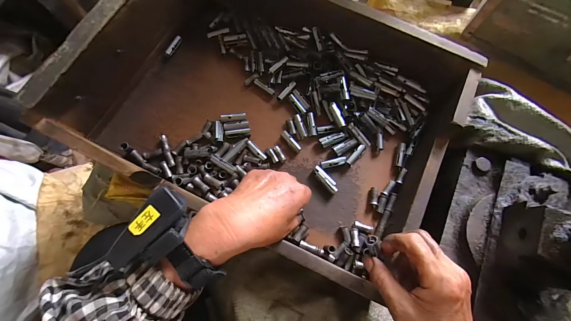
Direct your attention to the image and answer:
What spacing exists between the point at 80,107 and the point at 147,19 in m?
0.148

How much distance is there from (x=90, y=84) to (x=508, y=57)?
0.673 meters

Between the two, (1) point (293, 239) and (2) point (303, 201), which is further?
(1) point (293, 239)

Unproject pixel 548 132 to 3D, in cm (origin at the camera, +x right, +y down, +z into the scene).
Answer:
(35.3, -3.7, 34.7)

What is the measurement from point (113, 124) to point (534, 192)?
56.2cm

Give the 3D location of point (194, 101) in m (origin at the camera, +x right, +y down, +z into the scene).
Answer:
(-0.144, -0.093, 0.409)

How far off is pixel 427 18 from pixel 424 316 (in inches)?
19.97

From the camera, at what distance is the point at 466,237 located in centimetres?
31.4

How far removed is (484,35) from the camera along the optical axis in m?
0.444

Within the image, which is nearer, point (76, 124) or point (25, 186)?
point (76, 124)

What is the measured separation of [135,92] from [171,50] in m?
0.086

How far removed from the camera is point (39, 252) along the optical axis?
0.451 m

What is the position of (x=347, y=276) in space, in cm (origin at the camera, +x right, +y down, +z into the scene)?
(6.9, 12.9, 28.8)

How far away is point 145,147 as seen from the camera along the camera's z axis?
0.377m

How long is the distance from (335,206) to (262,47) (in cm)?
27.2

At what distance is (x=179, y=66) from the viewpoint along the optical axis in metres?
0.411

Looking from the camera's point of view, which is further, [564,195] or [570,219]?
[564,195]

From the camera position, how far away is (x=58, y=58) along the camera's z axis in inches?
11.25

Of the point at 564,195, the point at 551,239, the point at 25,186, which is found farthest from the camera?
the point at 25,186

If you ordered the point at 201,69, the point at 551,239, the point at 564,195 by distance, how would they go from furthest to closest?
the point at 201,69, the point at 564,195, the point at 551,239

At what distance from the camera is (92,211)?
39.3 centimetres

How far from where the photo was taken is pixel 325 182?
36.1 cm

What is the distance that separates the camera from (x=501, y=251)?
0.286 meters
